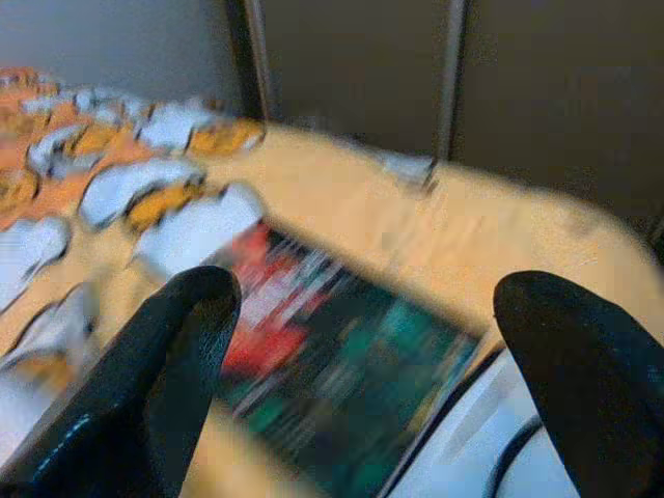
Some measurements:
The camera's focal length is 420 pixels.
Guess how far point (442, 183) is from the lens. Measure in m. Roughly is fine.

0.44 m

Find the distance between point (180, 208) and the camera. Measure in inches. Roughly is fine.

17 in

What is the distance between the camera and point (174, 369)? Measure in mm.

66 mm

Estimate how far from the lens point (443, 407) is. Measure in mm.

243 mm

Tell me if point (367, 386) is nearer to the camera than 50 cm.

yes

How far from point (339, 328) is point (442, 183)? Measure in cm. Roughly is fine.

22 cm

